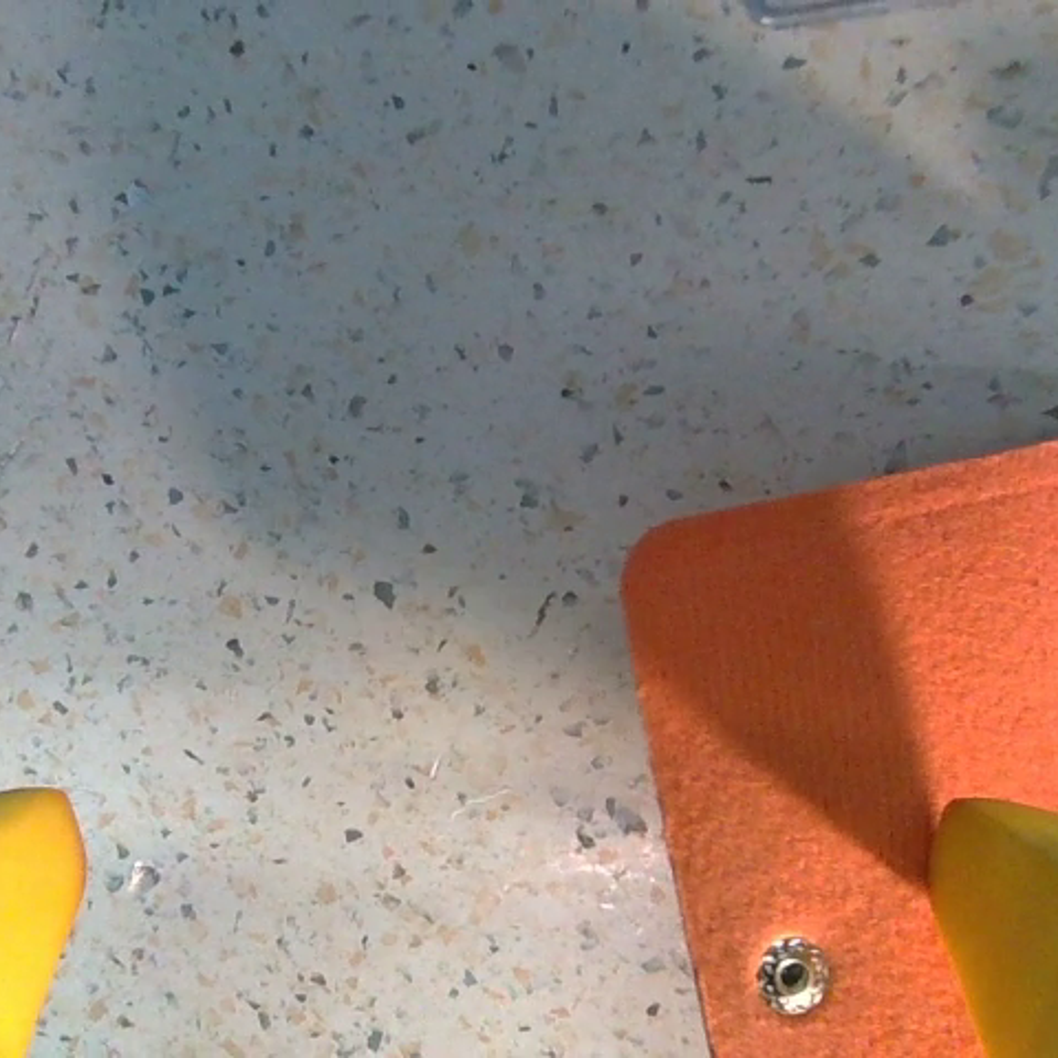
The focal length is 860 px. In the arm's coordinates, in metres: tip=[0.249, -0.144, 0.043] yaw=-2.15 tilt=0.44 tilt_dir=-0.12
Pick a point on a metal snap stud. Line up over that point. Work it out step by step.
Metal snap stud: at (794, 975)
Spot straight below the gripper: (552, 738)
Offset right in the image: about 0.032 m
Offset up in the image: about -0.017 m
Image right, in the arm's axes = (cos(yaw), sin(yaw)) = (cos(-2.15), sin(-2.15)) = (-0.547, -0.837)
Image up, in the arm's axes = (-sin(yaw), cos(yaw)) = (0.837, -0.547)
Move = offset right * image right + offset up * image up = 0.032 * (-0.547, -0.837) + (-0.017) * (0.837, -0.547) = (-0.032, -0.017) m
Goal = tip + move = (0.249, -0.144) + (-0.032, -0.017) = (0.217, -0.161) m
Length of the move = sqrt((-0.032)^2 + (-0.017)^2) = 0.036 m
Lined up before moving (within 0.02 m)? 0.036 >= 0.02, so no
